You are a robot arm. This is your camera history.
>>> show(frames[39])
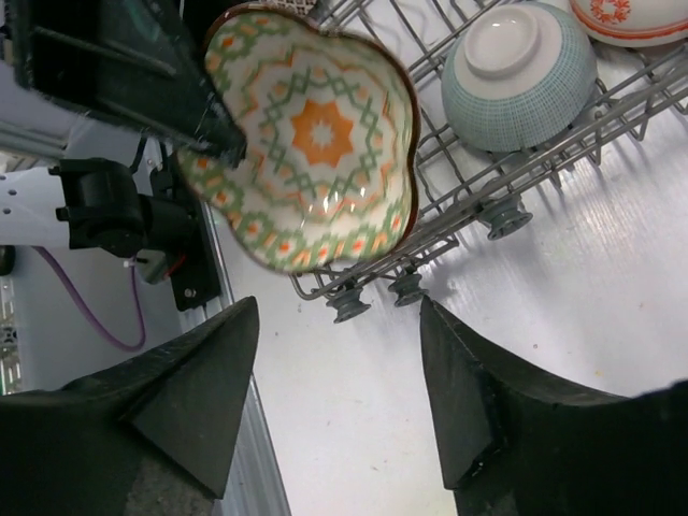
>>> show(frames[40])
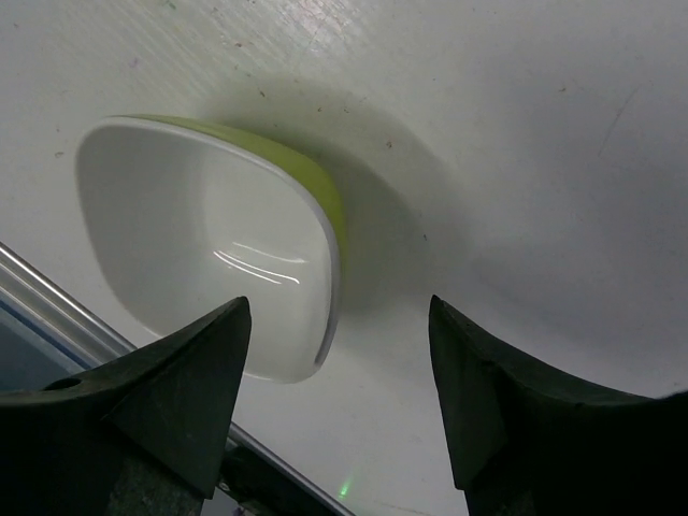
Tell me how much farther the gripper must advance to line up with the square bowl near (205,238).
5.4 cm in the pointing direction.
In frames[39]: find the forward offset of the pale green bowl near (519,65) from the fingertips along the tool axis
Around 19.3 cm to go.
